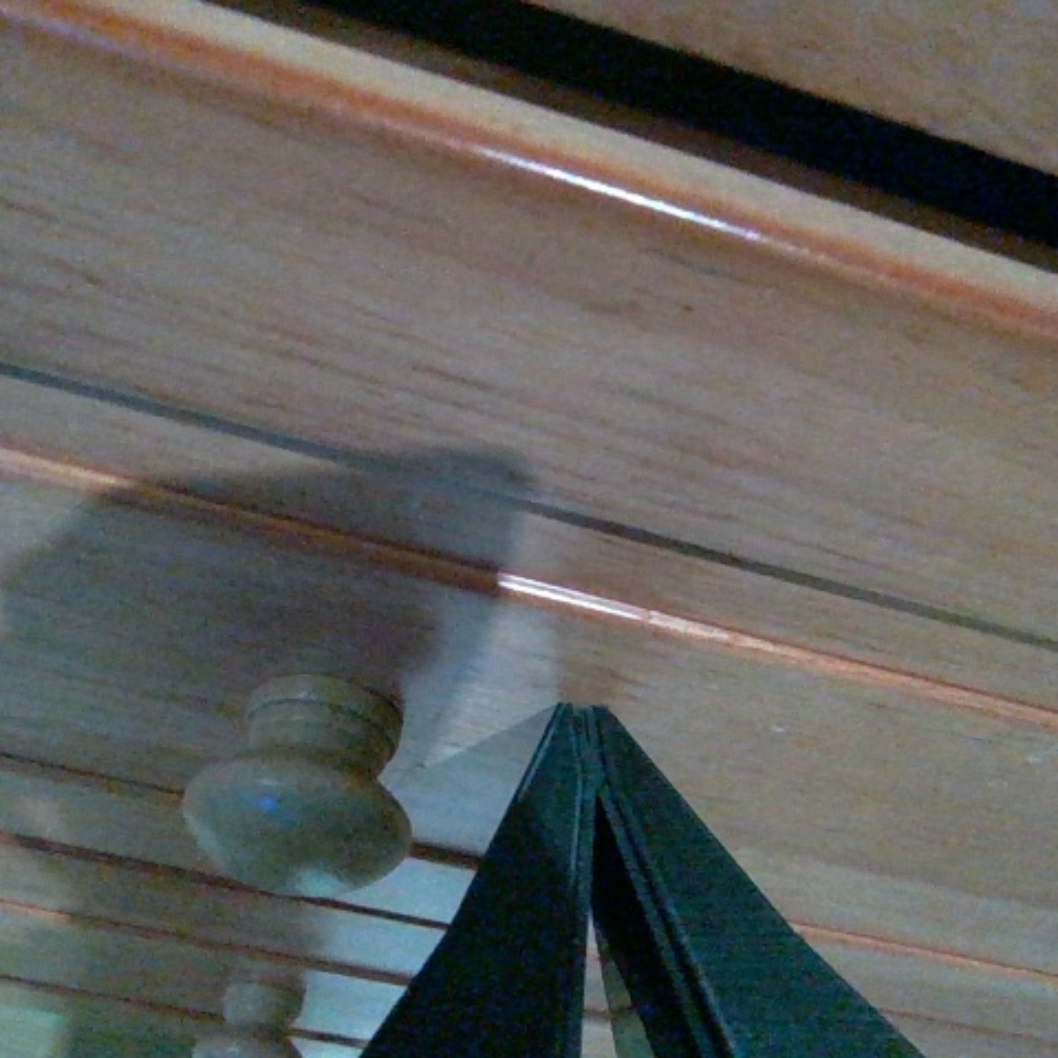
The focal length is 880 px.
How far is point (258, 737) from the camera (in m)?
0.094
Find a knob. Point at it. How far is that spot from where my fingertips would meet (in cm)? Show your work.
Where the fingertips would meet: at (574, 736), depth ≈ 10.0 cm
Knob: at (296, 816), depth ≈ 8.8 cm
Ahead = object depth − fingertip depth = 8.8 − 10.0 = -1.2 cm
Right of the fingertips ≈ -2.9 cm
Down from the fingertips ≈ 0.5 cm
Straight-line distance = √(ahead² + right² + down²) = √((-1.2)² + (-2.9)² + 0.5²) = 3.2 cm
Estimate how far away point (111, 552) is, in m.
0.082
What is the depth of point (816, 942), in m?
0.143
